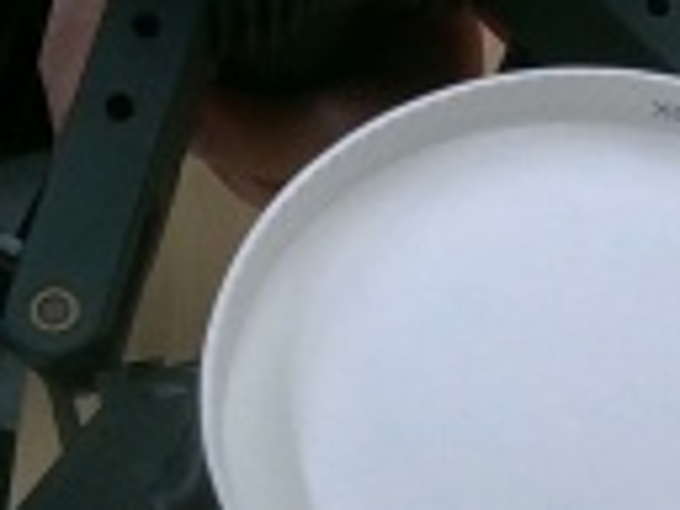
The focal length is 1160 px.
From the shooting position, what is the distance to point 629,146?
0.298 feet

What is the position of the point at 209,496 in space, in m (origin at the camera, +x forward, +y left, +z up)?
(0.080, 0.009, -0.017)

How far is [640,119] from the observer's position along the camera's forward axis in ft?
0.301

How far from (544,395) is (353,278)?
1.7 centimetres

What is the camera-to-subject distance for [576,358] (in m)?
0.082

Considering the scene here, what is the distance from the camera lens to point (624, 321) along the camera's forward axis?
83mm

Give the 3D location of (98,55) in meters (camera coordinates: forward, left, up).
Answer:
(0.134, 0.026, 0.021)

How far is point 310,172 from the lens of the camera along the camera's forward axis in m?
0.090

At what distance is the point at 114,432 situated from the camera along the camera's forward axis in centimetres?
8.5

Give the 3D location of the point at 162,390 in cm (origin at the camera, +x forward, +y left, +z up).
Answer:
(9.1, 1.3, -1.1)

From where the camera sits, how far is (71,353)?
123 mm

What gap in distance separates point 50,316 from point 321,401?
0.170ft

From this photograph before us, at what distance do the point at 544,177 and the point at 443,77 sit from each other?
86 mm

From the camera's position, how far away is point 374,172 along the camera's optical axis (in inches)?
3.65

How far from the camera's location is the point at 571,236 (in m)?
0.088
